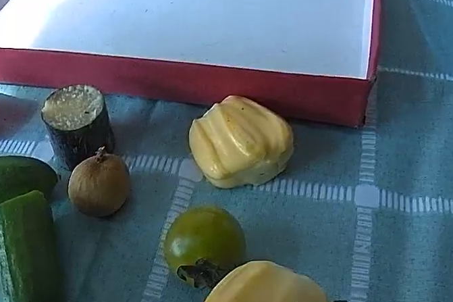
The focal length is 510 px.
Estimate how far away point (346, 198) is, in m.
0.251
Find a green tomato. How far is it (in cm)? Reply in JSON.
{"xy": [203, 242], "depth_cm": 20.3}
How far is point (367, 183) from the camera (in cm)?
25.7
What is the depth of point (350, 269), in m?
0.228
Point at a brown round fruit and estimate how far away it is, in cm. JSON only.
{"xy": [98, 187], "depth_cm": 22.7}
